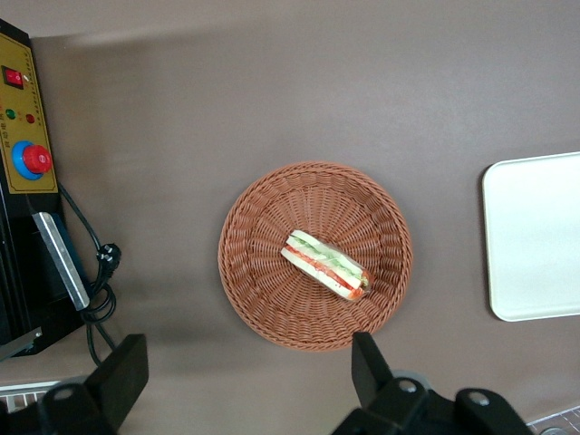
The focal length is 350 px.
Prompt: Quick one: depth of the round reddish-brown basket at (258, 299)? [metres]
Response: Around 0.574 metres

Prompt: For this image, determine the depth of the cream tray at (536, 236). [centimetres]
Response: Around 56.8 centimetres

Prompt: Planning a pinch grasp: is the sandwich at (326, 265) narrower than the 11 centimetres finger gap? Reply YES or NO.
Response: YES

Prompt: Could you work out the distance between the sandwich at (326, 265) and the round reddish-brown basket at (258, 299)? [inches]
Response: Around 5.9 inches

